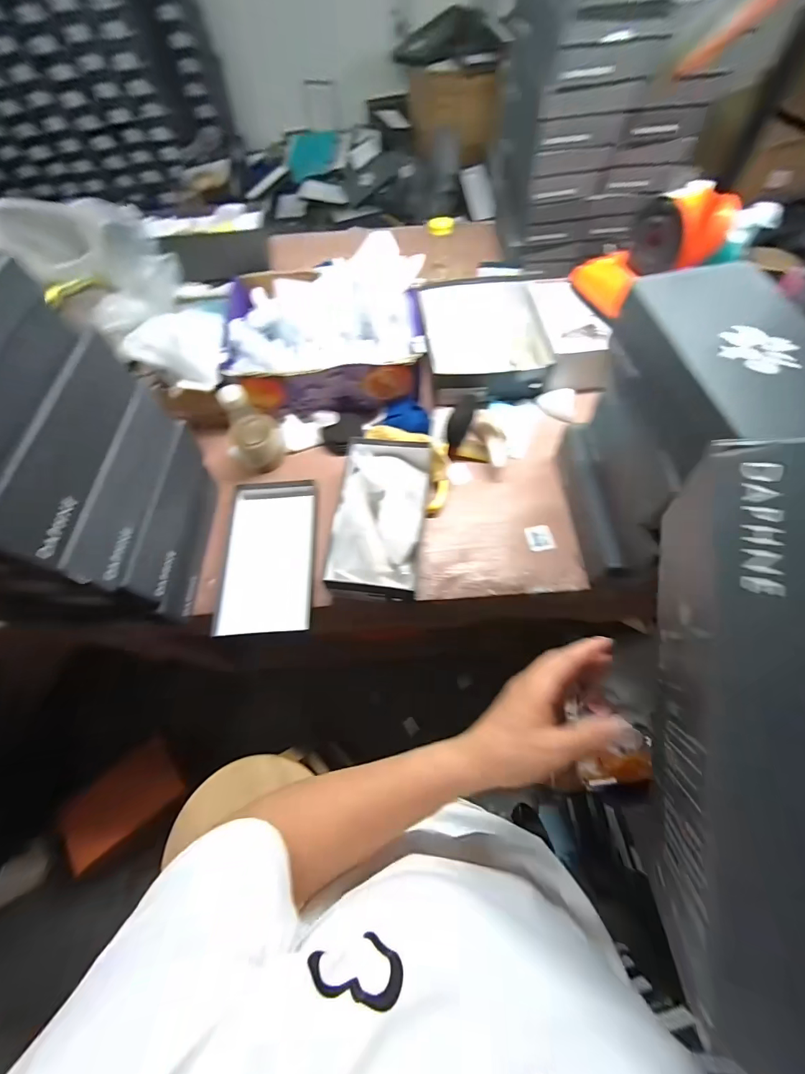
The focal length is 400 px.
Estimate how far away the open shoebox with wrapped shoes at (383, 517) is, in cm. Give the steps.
Edge pixels: (387, 441), (367, 591)
Physical size ≈ 27.5 cm
Size in pixels = sqrt((387 - 367)^2 + (591 - 441)^2) = 151 px
Depth = focal length * physical size / size in pixels = 400 * 27.5 / 151 = 72.8 cm
